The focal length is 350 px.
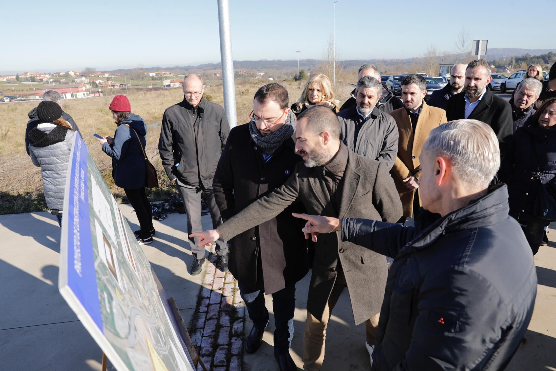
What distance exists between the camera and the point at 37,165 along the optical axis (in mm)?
4141

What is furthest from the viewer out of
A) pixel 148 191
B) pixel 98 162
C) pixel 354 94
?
pixel 98 162

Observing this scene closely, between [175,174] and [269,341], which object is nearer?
[269,341]

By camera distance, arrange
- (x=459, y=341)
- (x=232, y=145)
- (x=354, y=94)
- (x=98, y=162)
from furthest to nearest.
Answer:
(x=98, y=162)
(x=354, y=94)
(x=232, y=145)
(x=459, y=341)

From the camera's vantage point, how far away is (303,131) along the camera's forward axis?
2049 millimetres

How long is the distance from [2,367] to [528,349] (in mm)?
4264

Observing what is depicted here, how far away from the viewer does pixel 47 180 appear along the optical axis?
4.04m

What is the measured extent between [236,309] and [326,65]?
70.6 feet

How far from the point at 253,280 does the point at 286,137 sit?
1088 mm

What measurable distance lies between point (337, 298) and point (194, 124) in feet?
8.03

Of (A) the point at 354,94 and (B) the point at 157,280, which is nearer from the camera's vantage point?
(B) the point at 157,280

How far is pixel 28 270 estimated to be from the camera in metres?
4.31

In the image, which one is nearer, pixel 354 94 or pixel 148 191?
pixel 354 94

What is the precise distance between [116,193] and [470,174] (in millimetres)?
6962

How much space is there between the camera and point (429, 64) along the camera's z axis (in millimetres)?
41531

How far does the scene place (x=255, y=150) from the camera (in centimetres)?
248

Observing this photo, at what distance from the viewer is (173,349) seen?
1.65 meters

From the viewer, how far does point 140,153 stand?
4.40m

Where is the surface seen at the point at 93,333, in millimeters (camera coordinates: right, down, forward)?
(-437, 351, 836)

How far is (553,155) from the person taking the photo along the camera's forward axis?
3271 mm

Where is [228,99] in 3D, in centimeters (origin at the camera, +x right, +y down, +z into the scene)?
(-63, -111, 454)

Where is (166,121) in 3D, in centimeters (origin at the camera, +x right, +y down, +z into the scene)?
(-124, -71, 391)

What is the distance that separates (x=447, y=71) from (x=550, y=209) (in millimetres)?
36242
